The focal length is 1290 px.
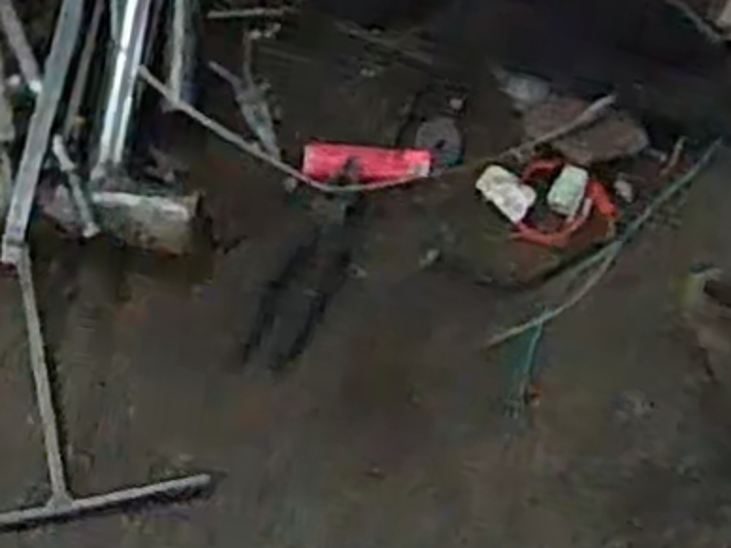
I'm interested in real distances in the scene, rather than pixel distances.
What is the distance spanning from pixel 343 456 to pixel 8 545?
22.7cm

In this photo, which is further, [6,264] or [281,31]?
[281,31]

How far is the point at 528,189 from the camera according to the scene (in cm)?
91.3

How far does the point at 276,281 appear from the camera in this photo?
87.5 centimetres

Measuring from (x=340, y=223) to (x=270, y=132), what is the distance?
104mm

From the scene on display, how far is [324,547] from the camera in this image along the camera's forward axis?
844mm

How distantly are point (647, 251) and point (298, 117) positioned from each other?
0.270 meters

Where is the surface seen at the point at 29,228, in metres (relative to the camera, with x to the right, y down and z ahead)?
(-0.221, -0.030, 0.850)

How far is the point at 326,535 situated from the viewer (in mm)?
845

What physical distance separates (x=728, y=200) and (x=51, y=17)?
0.486 meters

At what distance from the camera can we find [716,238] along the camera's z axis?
886 mm

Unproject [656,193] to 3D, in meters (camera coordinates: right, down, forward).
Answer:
(0.202, -0.056, 0.902)

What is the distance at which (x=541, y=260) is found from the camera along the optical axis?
0.902 metres

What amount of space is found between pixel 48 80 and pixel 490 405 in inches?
14.82

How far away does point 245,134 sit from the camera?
0.933 metres

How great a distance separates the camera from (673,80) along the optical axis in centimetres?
90.6

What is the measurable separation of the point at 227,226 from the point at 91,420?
15.9cm

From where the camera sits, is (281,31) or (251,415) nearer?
(251,415)

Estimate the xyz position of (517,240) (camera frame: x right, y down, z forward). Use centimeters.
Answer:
(10.6, -2.4, 90.7)

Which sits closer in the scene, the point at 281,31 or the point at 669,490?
the point at 669,490

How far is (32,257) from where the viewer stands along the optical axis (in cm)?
85.2
